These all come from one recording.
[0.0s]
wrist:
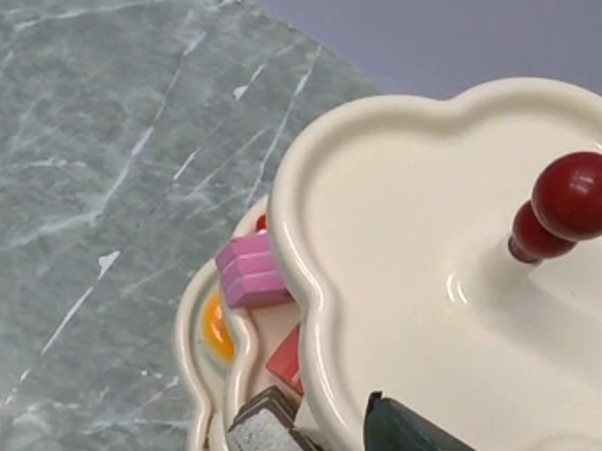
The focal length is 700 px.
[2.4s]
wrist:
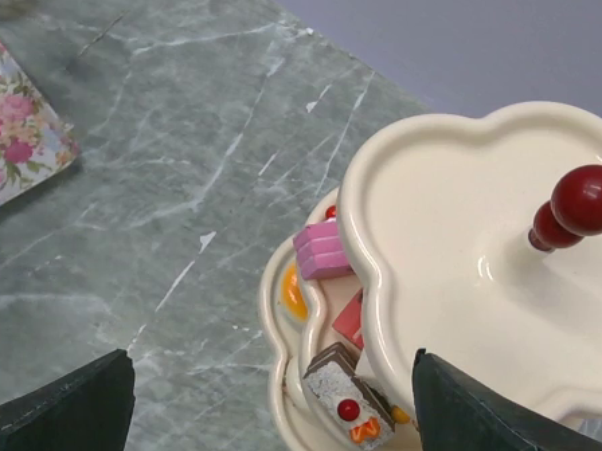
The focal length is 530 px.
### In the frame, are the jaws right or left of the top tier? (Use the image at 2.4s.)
left

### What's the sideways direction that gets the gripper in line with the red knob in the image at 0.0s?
right

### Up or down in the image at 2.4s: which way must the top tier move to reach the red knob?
up

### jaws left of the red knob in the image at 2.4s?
yes

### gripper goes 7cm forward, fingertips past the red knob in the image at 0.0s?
no

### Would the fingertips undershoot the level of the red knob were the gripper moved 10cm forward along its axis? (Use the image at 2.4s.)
no

